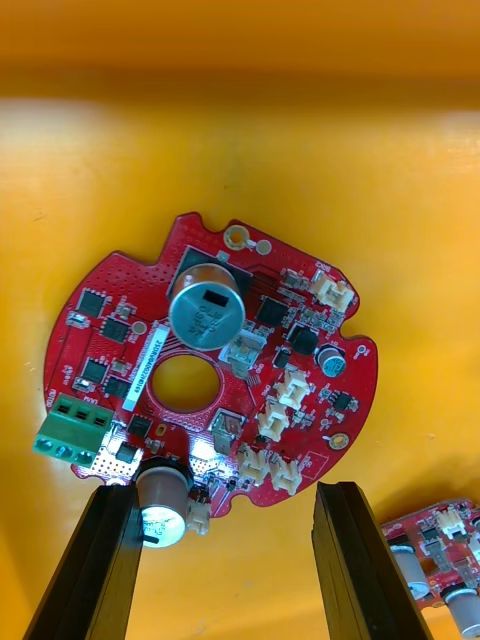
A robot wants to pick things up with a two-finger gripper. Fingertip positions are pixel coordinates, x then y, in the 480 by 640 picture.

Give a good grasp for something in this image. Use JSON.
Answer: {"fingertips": [[124, 319], [275, 271]]}

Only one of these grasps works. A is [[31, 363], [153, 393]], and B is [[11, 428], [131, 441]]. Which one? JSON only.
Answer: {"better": "B", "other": "misses"}

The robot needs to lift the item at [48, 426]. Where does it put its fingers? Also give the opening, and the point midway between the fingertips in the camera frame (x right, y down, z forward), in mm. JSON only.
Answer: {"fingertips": [[61, 501], [94, 334]], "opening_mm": 60, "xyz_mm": [-44, 33, 110]}

